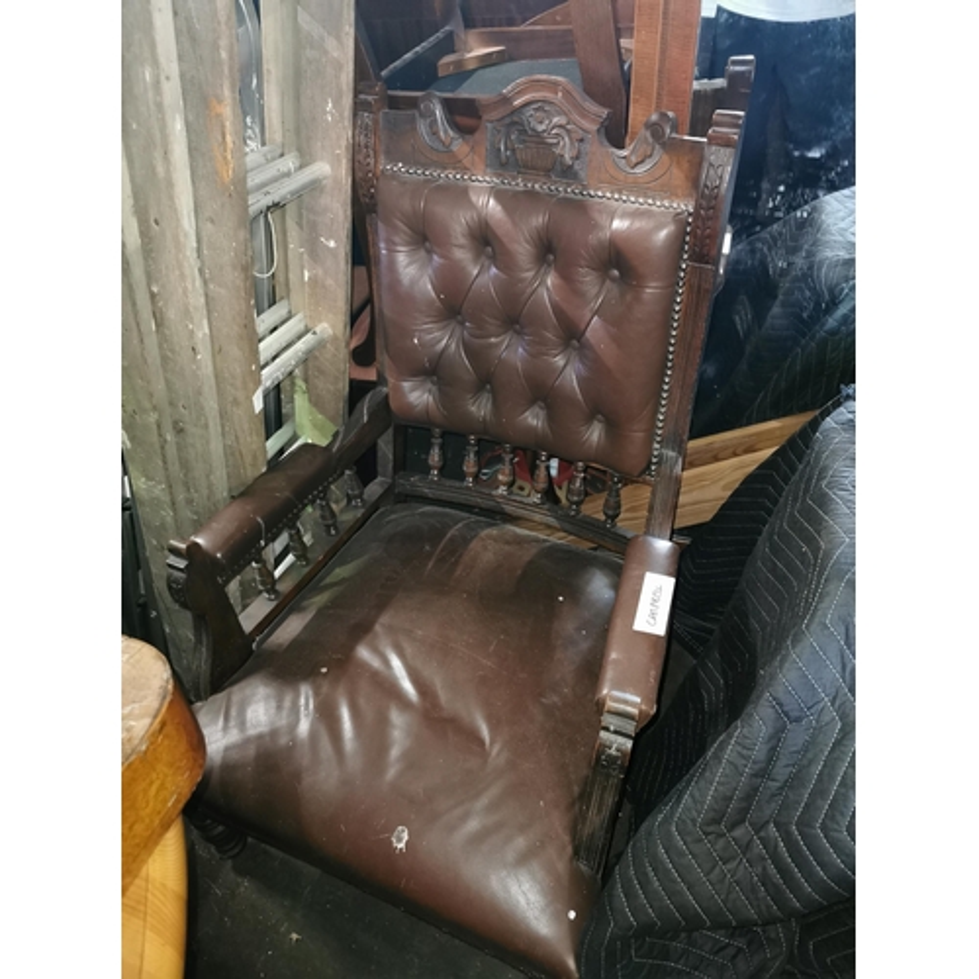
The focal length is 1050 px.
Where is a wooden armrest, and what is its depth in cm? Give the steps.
Pixel: (625, 688)
Edge pixels: (590, 868), (656, 539)
Size in the image = sqrt((656 - 590)**2 + (868 - 539)**2) = 336 px
Real size ~ 40.4 cm
Distance = focal length * real size / size in the image = 1050 * 40.4 / 336 = 126.2 cm
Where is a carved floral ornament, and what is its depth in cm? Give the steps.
Pixel: (539, 139)
Edge pixels: (494, 136), (580, 143)
Size in the image = sqrt((580 - 494)**2 + (143 - 136)**2) = 86 px
Real size ~ 12.1 cm
Distance = focal length * real size / size in the image = 1050 * 12.1 / 86 = 147.7 cm
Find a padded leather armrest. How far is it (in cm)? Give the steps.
Pixel: (286, 490)
Edge pixels: (208, 557), (386, 404)
Size in the image = sqrt((386 - 208)**2 + (557 - 404)**2) = 235 px
Real size ~ 33.7 cm
Distance = focal length * real size / size in the image = 1050 * 33.7 / 235 = 150.6 cm
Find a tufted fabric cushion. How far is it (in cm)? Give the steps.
Pixel: (527, 316)
Edge pixels: (378, 241), (660, 378)
Size in the image = sqrt((660 - 378)**2 + (378 - 241)**2) = 314 px
Real size ~ 46.6 cm
Distance = focal length * real size / size in the image = 1050 * 46.6 / 314 = 155.8 cm
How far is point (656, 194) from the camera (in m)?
1.42
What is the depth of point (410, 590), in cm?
160.2
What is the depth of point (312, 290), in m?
1.74
